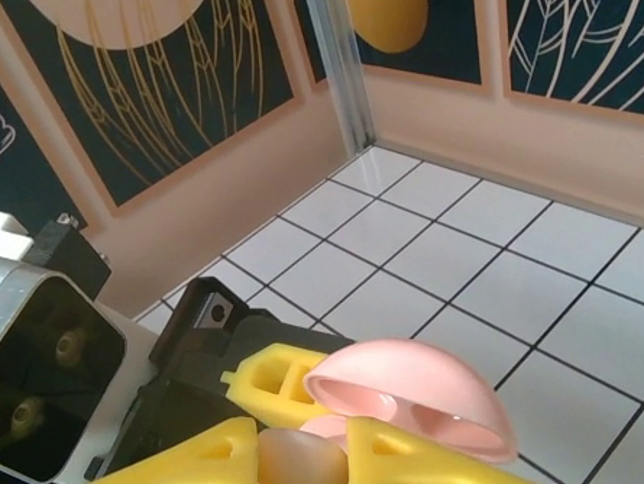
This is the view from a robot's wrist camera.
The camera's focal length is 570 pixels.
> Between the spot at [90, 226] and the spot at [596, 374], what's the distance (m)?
0.587 m
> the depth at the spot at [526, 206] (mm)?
699 mm
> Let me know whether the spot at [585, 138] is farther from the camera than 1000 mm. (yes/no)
no
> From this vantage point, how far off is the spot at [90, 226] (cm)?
71.2 cm
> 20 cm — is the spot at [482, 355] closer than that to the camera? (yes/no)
no
